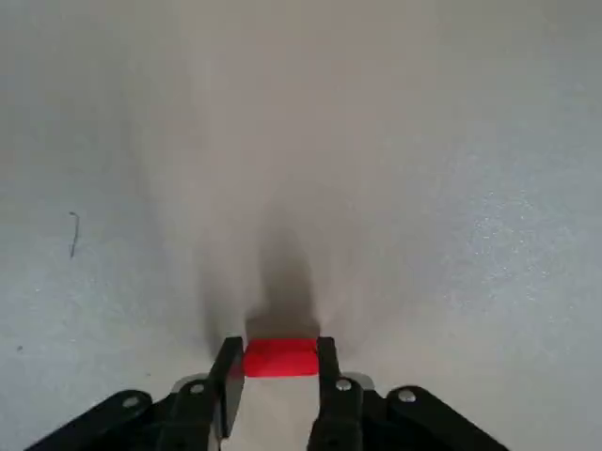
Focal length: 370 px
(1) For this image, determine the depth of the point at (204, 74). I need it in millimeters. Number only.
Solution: 146
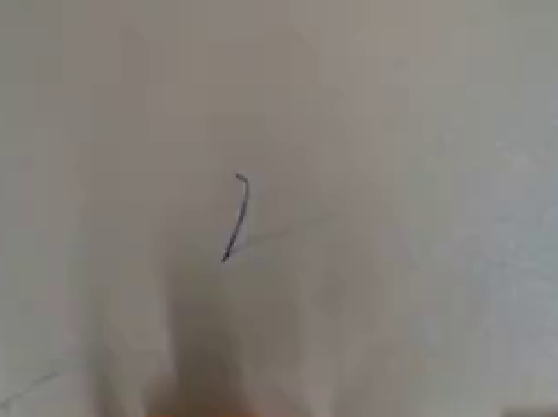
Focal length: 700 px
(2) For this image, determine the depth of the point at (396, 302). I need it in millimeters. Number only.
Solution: 167
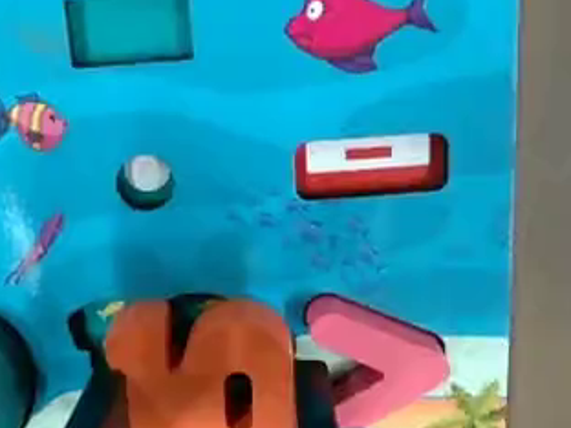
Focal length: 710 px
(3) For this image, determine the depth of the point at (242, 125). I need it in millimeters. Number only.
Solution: 151
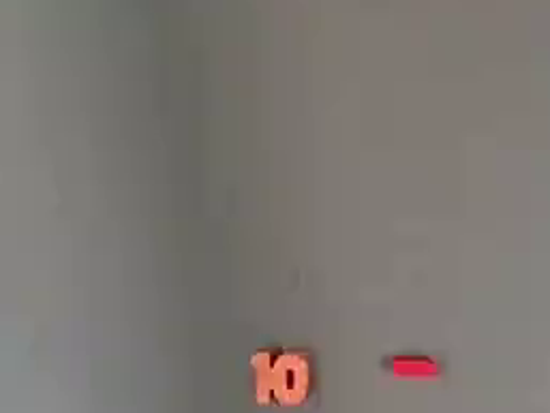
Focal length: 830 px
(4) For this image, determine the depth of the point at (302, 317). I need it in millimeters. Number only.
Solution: 597
